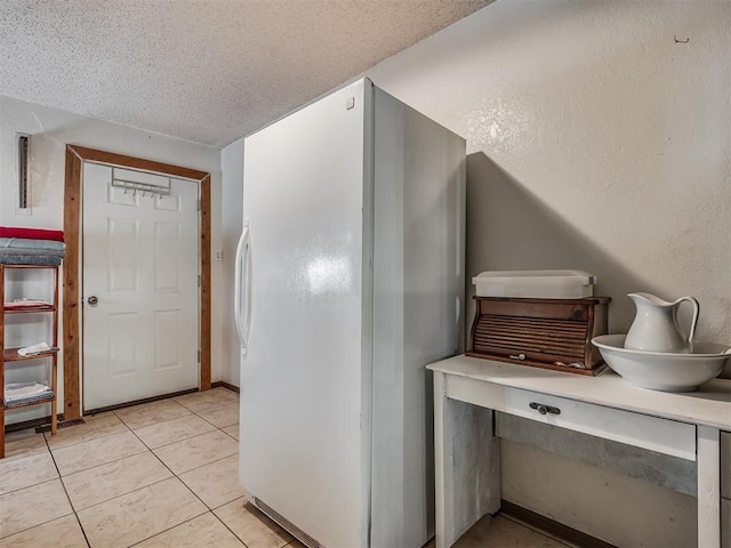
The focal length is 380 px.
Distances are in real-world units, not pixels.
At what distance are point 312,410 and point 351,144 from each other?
1039 mm

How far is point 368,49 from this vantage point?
7.43 ft

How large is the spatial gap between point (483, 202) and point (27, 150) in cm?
335

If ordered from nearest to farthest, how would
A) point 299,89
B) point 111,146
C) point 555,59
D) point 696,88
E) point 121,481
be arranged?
point 696,88 → point 555,59 → point 121,481 → point 299,89 → point 111,146

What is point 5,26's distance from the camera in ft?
6.59

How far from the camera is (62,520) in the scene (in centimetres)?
178

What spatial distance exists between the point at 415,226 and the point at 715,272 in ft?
3.47

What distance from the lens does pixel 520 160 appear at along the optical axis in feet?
5.91

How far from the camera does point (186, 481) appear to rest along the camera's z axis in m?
2.13

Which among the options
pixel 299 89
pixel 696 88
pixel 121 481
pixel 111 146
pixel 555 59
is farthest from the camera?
pixel 111 146

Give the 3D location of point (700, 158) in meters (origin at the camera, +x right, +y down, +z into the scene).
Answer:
(1.18, -0.41, 1.33)

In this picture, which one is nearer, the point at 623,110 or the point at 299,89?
the point at 623,110

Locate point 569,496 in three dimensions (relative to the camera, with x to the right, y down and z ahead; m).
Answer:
(0.89, 0.96, 1.64)

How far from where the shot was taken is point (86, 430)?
282cm

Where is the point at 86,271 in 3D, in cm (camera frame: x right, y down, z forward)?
(-232, -2, 313)

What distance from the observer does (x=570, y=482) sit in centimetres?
164

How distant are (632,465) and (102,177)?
4028 mm

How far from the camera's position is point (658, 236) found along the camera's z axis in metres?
1.42

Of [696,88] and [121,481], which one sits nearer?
[696,88]

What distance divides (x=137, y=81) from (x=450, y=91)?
7.01 ft

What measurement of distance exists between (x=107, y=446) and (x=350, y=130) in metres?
2.66

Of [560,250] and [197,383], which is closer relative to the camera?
[560,250]

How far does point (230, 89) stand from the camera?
2740mm
